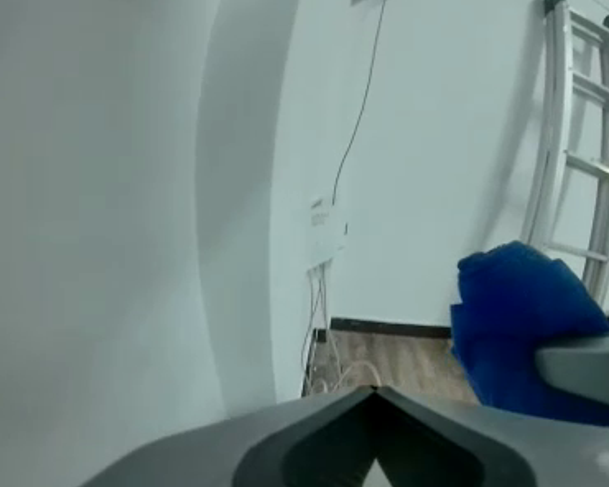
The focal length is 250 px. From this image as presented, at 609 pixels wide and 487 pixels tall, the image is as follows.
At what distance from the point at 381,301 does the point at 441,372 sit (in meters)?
0.445

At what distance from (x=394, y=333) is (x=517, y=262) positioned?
1.207 metres

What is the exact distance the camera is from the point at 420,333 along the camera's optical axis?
44.97 inches

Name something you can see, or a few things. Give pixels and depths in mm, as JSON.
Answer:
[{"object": "cloth", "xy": [520, 331], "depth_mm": 93}]

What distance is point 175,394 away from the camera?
1.047 ft

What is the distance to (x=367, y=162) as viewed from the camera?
98.6 cm

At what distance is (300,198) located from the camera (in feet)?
1.760

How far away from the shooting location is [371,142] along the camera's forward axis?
0.962 m

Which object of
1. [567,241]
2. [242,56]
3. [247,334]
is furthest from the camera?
[567,241]

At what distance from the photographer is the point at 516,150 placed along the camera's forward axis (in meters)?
0.836

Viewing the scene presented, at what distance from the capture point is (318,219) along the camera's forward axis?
0.759m

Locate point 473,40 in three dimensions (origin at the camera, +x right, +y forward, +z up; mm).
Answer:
(657, 748, 918)

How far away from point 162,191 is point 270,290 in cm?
19.4

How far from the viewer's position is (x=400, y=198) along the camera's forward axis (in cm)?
99.9

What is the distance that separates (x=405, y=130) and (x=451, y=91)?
0.903 ft

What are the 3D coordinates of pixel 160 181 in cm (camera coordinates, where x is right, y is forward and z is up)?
(-16.8, 28.3, 7.1)

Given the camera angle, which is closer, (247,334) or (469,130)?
(247,334)

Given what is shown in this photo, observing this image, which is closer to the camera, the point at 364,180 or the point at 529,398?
the point at 529,398
